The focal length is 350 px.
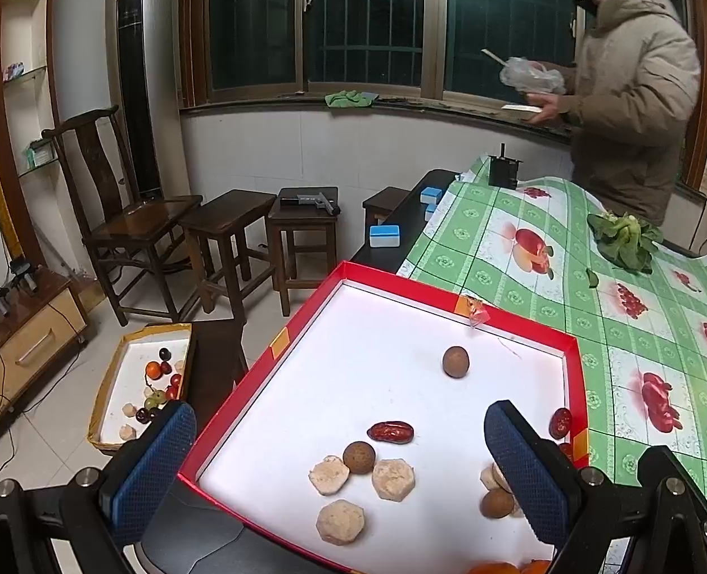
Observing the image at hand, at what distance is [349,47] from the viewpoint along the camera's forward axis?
4.530ft

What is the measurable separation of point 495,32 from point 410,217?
1256 mm

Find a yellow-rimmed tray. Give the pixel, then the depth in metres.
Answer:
(102, 398), 0.510 metres

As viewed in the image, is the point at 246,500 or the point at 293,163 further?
the point at 293,163

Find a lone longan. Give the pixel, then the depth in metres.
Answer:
[456, 362], 0.266 metres

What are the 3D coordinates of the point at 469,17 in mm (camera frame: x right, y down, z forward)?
(511, -1166, 1096)

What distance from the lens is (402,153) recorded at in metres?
1.39

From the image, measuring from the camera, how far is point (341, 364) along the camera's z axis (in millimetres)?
279

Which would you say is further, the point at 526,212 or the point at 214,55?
the point at 214,55

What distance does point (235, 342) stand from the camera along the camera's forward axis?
697 millimetres

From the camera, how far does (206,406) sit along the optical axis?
1.838 feet

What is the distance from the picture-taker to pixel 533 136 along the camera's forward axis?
116.1cm

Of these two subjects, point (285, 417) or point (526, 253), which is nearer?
point (285, 417)

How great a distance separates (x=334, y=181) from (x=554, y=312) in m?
1.34

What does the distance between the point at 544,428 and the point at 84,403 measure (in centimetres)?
145.7

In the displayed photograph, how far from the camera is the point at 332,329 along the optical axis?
310 mm

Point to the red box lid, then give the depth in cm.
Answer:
(577, 371), 26.2 cm

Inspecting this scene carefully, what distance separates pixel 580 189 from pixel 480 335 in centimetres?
54.5

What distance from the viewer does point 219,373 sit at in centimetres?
62.4

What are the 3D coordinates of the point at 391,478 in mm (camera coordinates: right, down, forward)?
(24, 116, 187)
